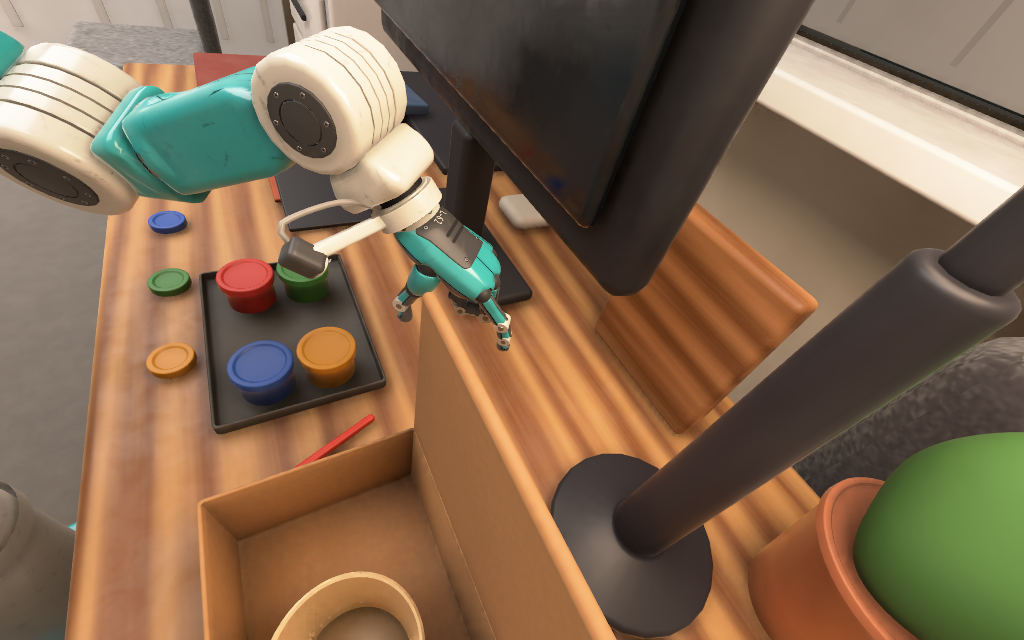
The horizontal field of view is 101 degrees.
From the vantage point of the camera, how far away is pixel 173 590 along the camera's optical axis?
315mm

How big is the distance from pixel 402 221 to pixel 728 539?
0.436 metres

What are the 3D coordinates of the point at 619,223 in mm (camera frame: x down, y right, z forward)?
(-69, 77, 302)

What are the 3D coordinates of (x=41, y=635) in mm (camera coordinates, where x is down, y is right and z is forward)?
(433, -646, 579)

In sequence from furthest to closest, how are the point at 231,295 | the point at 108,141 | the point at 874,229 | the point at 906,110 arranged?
the point at 874,229
the point at 906,110
the point at 231,295
the point at 108,141

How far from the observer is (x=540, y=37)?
301 mm

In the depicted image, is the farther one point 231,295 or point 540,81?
point 231,295

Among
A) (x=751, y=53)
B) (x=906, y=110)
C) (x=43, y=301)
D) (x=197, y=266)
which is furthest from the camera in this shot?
(x=43, y=301)

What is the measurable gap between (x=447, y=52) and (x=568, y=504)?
467 millimetres

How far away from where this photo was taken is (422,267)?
26.5 centimetres

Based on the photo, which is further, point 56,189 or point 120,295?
point 120,295

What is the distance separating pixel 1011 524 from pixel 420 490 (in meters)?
0.381

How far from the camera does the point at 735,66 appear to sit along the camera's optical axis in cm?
21.5

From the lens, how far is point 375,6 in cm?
104.7

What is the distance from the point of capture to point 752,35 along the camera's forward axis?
0.205 meters

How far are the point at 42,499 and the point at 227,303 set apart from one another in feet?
3.133

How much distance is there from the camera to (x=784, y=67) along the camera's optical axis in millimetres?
633

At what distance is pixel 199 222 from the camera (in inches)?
22.79

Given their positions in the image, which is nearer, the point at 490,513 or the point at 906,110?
the point at 490,513

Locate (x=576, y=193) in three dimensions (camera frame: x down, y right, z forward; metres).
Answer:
(-0.091, 0.047, 0.305)

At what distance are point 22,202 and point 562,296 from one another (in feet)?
6.856

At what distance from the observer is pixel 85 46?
132.3 cm

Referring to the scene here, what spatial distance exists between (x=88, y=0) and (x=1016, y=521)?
11.224 ft
